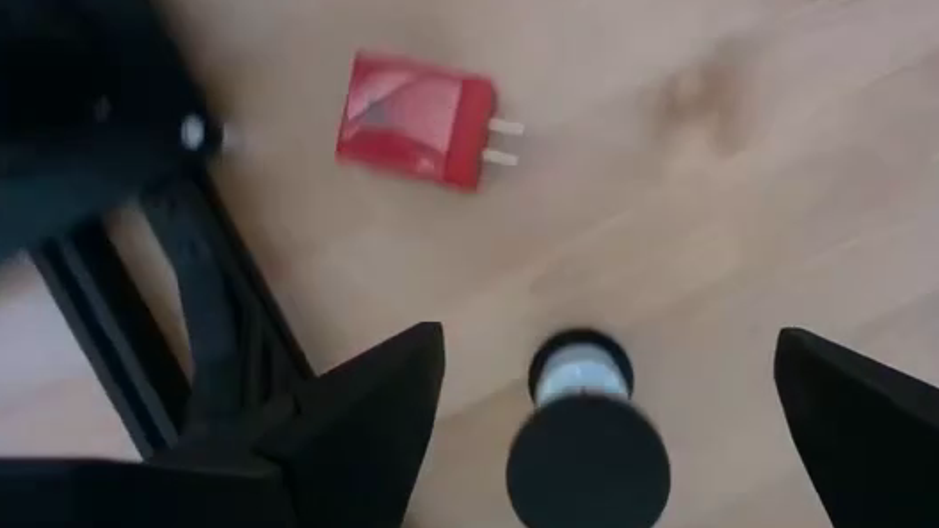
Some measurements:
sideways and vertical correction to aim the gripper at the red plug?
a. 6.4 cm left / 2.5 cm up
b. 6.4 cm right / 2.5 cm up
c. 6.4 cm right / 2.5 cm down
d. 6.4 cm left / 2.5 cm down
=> a.
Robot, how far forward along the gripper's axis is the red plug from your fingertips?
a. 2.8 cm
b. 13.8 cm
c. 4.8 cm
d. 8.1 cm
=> b.
